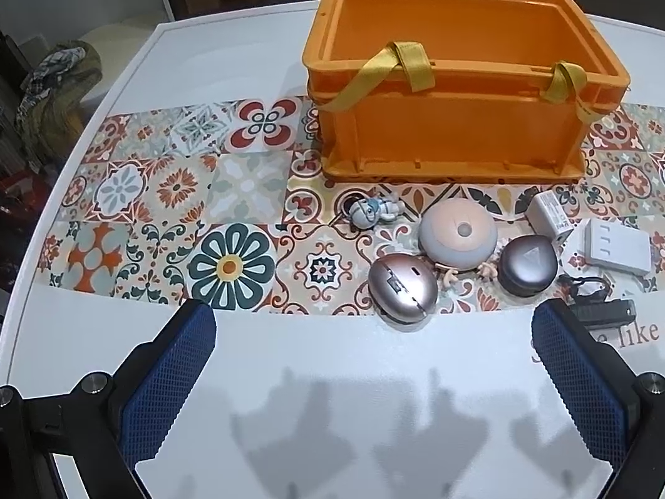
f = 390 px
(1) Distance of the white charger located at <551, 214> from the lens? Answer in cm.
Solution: approximately 33.2 cm
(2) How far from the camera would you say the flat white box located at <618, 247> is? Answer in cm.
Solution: approximately 32.7 cm
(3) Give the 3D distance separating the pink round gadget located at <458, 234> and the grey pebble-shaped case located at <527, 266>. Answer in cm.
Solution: approximately 6.7 cm
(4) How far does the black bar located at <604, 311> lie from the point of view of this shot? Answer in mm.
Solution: approximately 281 mm
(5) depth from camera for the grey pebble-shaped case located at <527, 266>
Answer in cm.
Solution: approximately 31.1 cm
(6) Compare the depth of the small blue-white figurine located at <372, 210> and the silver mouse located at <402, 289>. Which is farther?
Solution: the small blue-white figurine
